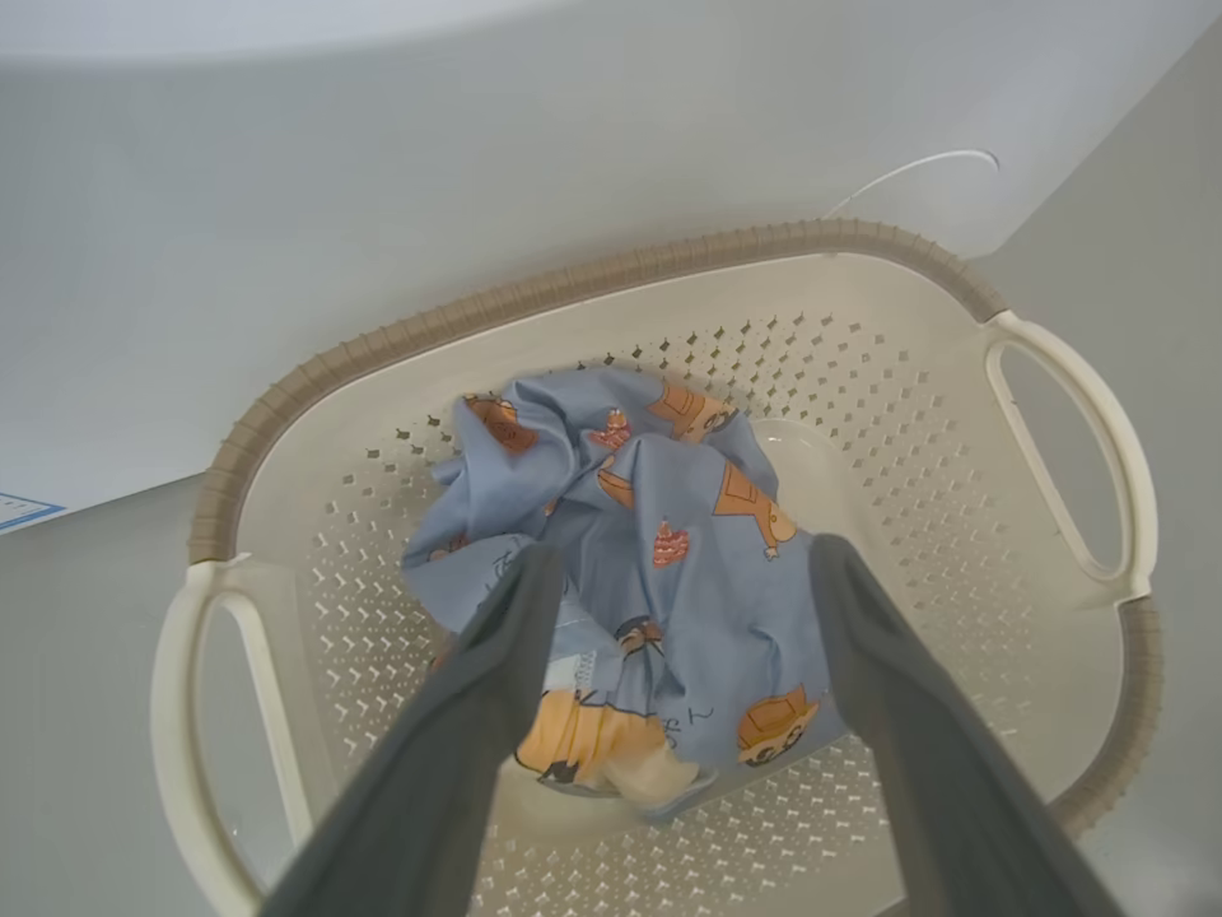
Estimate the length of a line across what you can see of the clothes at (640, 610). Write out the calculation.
Physical size ≈ 18.8 cm
Edge pixels: (513, 381), (738, 786)
Apparent size = sqrt((738 - 513)^2 + (786 - 381)^2) = 463 px
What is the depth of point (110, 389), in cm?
19.9
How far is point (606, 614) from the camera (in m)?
0.218
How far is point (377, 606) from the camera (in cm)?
22.3
